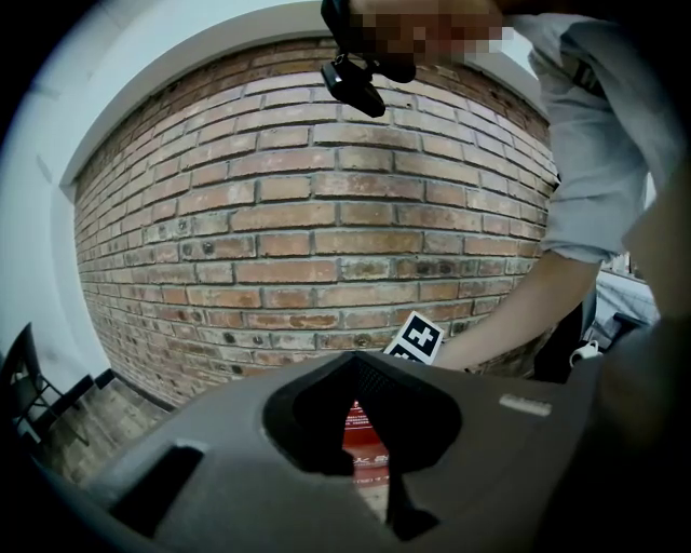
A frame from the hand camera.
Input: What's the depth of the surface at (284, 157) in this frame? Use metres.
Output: 0.286 metres
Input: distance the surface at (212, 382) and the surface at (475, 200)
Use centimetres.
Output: 97.3 centimetres
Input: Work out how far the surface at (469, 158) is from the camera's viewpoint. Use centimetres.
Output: 30.3 centimetres
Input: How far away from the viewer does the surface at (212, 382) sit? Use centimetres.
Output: 40.3 centimetres
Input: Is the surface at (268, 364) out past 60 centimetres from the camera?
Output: no
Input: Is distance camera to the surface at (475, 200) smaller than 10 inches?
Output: no
